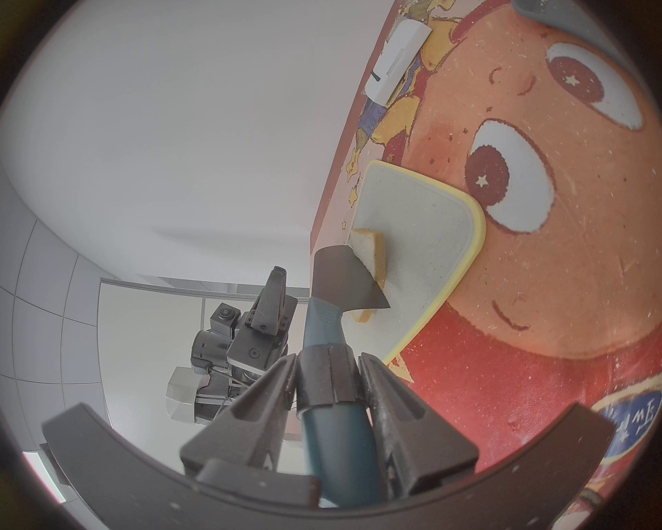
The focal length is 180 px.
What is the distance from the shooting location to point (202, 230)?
728 mm

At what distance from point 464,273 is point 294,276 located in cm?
127.2

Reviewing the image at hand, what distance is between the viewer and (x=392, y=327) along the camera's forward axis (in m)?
0.159

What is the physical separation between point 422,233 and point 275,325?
0.502 feet

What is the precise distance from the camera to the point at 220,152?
0.404m

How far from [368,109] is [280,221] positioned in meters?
0.553

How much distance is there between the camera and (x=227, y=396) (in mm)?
230

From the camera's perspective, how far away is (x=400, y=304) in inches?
5.91

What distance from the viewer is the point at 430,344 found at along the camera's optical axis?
0.113 meters

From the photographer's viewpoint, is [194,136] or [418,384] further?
[194,136]

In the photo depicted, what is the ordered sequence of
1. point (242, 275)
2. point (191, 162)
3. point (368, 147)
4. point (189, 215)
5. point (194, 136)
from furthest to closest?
point (242, 275) > point (189, 215) > point (191, 162) > point (194, 136) > point (368, 147)

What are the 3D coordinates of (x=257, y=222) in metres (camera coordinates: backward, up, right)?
(-0.715, 0.178, -0.310)

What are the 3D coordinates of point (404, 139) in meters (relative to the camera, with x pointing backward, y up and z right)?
(-0.152, 0.129, 0.076)

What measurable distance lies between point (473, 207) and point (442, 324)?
77mm

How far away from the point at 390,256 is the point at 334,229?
9.60 inches

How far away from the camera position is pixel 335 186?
42.1 centimetres

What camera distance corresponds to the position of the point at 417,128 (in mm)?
131

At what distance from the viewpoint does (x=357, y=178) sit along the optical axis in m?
0.278

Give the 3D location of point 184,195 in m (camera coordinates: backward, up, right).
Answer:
(-0.524, 0.256, -0.537)

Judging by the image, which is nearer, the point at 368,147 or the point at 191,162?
the point at 368,147

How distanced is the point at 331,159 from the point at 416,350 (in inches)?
19.77

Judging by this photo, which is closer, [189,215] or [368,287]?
[368,287]

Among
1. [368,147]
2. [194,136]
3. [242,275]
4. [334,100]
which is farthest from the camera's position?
[242,275]
